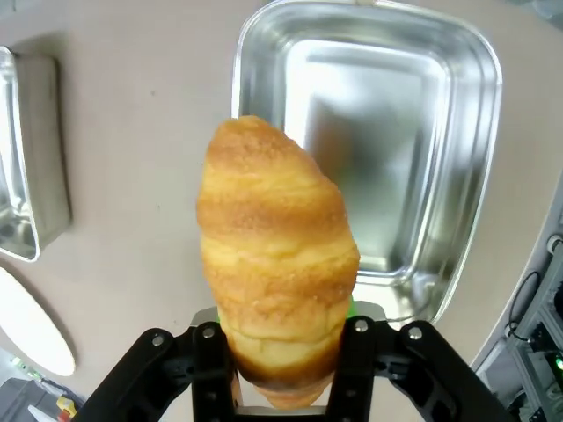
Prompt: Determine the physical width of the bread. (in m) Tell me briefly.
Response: roughly 0.048 m

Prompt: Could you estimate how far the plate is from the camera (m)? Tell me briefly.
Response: The plate sits about 0.350 m away.

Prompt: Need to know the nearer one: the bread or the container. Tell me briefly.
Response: The bread is nearer the lens.

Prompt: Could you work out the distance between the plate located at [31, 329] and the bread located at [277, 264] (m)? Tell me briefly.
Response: It comes to 0.484 m.

